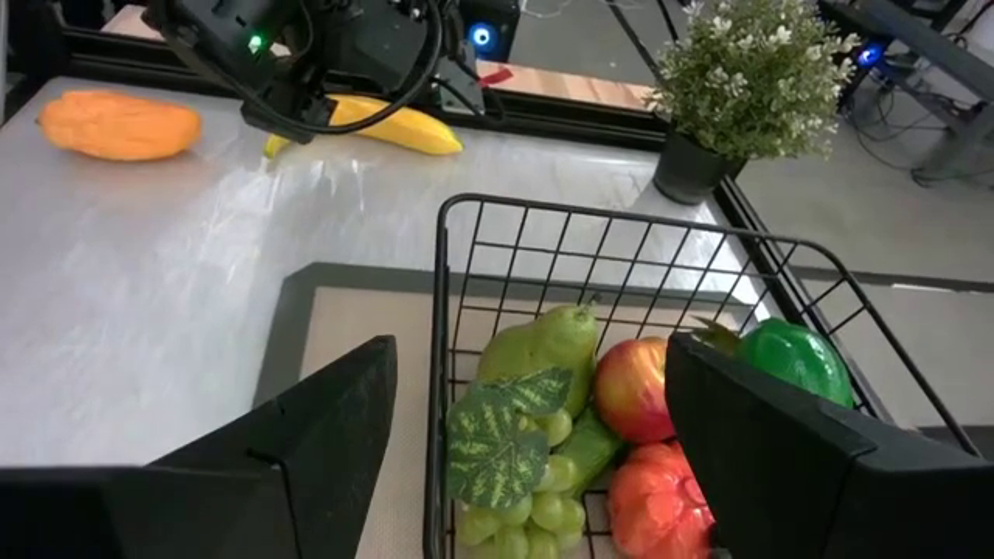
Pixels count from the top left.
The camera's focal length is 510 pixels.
(1) From the jaws, how far left or right is the pear?
A. 0.024 m left
B. 0.024 m right
Solution: B.
(2) Does the cucumber appear on the left or right relative to the tool tip?
A. right
B. left
Solution: A.
(3) How close are the fingertips to the red apple, distance-wise?
A. 0.393 m
B. 0.196 m
Solution: B.
(4) Could you tell me how far to the left or right the green pepper is from the fingers?
A. 0.163 m left
B. 0.163 m right
Solution: B.
(5) Depth of the cucumber from the viewer?
A. 0.305 m
B. 0.465 m
Solution: A.
(6) How distant is the leaf located at 499,452 from the gripper fingertips?
A. 0.071 m
B. 0.125 m
Solution: B.
